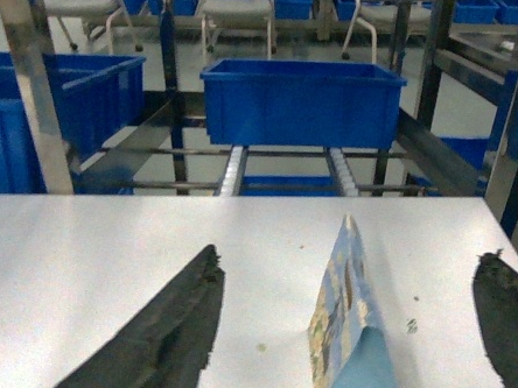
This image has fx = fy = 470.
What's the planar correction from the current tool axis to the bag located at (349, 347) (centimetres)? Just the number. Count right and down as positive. 1.8, 20.7
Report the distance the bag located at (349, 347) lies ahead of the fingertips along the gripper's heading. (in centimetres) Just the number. 13.6
